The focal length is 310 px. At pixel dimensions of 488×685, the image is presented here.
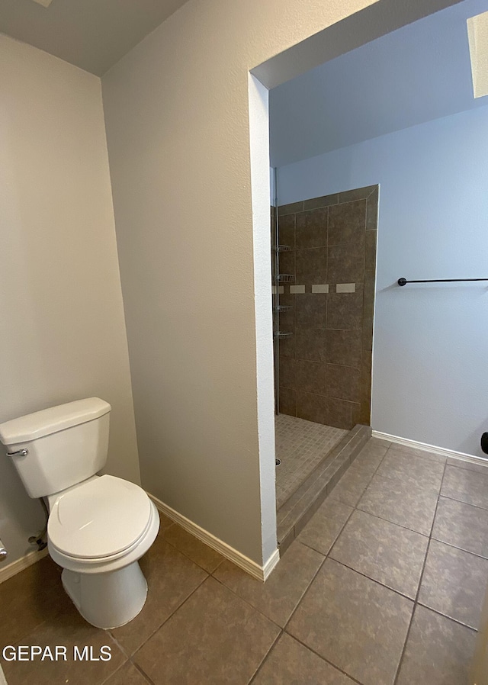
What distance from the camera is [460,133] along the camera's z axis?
2002 millimetres

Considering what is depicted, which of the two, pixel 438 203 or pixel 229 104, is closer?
pixel 229 104

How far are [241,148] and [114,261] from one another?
98 cm

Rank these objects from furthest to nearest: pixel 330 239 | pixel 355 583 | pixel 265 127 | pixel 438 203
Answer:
pixel 330 239, pixel 438 203, pixel 355 583, pixel 265 127

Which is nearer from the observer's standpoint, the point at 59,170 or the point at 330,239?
the point at 59,170

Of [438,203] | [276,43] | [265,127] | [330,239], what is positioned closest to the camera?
[276,43]

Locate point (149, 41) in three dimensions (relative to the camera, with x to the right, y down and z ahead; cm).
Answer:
(-40, -127, 133)

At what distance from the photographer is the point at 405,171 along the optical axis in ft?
7.27

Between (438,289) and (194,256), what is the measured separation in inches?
70.6

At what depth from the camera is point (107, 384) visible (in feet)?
5.87

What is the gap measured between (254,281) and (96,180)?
3.64ft

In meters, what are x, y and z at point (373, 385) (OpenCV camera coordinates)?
(1.06, 0.35, 2.57)

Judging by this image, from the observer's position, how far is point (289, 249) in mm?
2828

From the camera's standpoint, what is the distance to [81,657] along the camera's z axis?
3.79 feet

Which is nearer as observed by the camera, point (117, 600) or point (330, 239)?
point (117, 600)

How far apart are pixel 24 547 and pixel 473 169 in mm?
3340

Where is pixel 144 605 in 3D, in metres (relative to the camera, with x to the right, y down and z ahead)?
(-0.42, 1.12, 1.33)

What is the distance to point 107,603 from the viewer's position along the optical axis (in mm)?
1227

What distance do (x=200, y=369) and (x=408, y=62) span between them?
5.90ft

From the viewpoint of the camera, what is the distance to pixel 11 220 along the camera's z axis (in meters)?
1.39

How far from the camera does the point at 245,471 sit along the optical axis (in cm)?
139

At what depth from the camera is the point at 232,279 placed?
1.25 meters

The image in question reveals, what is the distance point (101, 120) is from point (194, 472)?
1894mm
